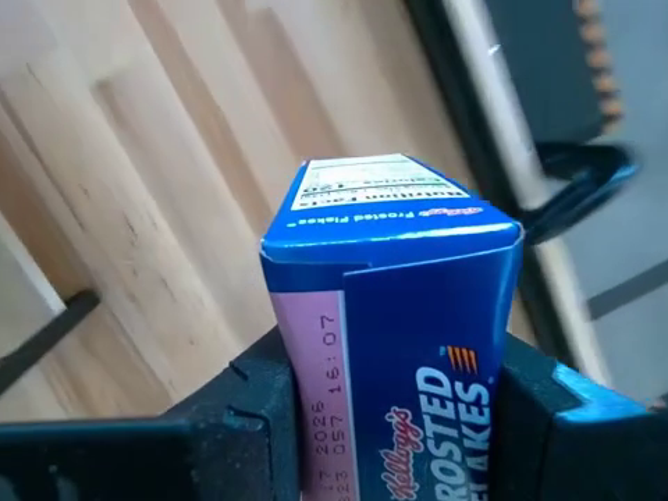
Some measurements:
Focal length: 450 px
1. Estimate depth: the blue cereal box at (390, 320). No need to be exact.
~3 inches
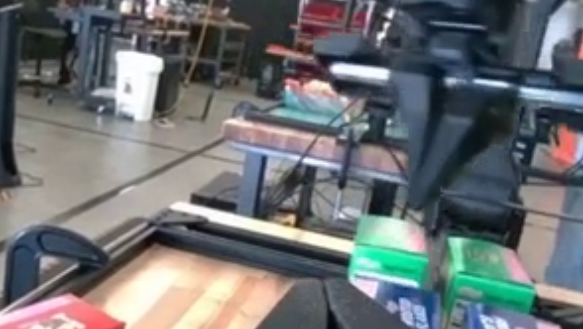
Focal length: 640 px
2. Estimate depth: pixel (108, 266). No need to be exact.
~26 inches
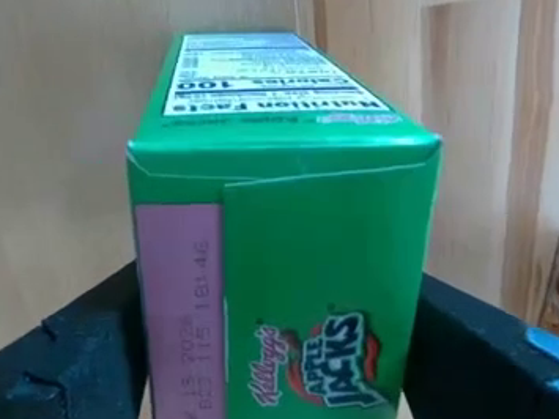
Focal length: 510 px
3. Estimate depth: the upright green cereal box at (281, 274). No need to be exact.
~3 inches
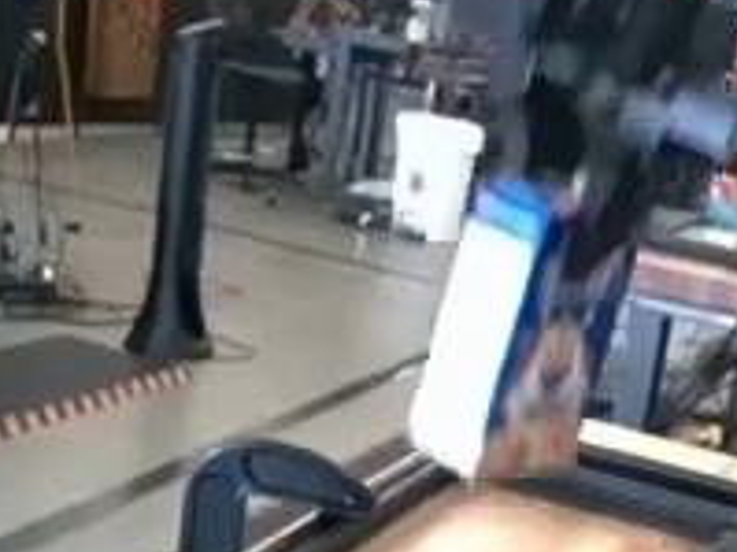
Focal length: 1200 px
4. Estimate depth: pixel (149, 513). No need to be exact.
~111 inches
